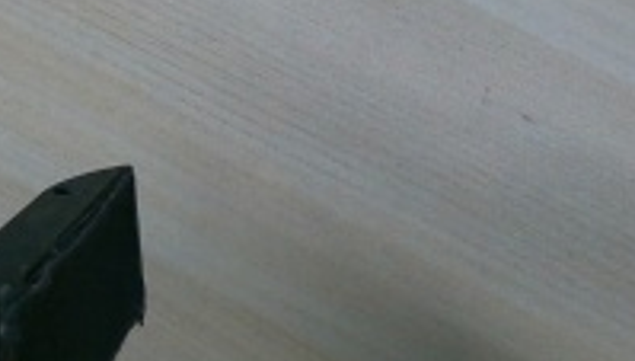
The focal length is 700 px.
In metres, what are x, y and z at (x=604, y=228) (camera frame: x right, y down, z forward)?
(0.060, 0.010, 0.142)

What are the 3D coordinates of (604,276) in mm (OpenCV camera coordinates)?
(59, 20, 140)

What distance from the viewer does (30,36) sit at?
15.2cm

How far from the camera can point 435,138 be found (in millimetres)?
147

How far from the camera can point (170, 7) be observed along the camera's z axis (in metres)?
0.153

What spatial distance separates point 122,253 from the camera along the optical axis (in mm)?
93

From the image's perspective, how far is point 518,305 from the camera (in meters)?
0.139

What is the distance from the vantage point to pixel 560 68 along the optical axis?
0.491 ft

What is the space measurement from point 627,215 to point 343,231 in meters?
0.060

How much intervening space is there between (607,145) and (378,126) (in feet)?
0.163

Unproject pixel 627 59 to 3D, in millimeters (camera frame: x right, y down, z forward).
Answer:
(69, -27, 150)

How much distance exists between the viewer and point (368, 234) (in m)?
0.142

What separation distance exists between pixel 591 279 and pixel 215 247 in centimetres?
7.7

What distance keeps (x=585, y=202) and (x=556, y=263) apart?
0.014 metres

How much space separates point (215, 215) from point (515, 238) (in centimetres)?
6.2

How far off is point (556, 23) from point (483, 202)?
0.045m

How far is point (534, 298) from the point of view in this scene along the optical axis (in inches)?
5.49

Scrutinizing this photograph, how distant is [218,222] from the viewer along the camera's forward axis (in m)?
0.143
